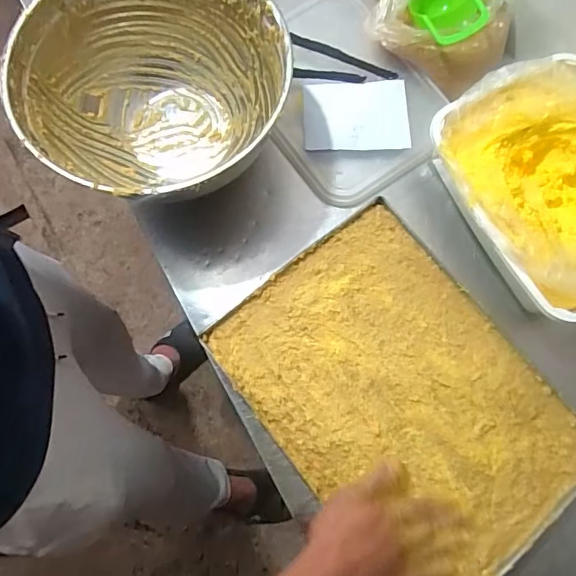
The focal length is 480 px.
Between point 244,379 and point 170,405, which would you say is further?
point 170,405

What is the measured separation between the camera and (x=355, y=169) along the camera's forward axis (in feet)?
2.140

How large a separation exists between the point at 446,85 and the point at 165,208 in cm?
43.8

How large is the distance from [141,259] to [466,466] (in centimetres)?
118.1

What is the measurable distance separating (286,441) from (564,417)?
333 mm

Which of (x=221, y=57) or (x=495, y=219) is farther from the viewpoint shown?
(x=221, y=57)

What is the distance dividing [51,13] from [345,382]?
0.559 metres

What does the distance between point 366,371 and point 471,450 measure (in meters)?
0.149

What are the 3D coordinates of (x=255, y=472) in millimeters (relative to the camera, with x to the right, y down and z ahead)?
(-85, 486, 1346)

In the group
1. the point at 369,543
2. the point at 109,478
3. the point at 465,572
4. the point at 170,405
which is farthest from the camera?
the point at 170,405

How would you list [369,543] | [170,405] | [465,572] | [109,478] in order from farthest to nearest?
[170,405] → [109,478] → [465,572] → [369,543]

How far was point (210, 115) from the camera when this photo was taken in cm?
68.9

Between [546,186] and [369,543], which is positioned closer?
[369,543]

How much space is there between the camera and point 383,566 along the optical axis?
48.0 centimetres

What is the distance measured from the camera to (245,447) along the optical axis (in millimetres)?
1370

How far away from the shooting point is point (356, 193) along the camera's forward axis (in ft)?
2.117

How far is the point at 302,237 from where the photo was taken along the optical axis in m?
0.644

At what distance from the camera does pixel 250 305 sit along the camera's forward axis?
60.8cm

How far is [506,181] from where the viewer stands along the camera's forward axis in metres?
0.572

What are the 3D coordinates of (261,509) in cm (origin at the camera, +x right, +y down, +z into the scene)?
(-6.9, 58.4, 135.3)

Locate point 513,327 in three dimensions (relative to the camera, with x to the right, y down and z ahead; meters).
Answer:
(0.309, 0.052, 0.657)

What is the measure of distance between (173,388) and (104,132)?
2.900ft

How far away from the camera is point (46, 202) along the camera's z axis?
1554mm
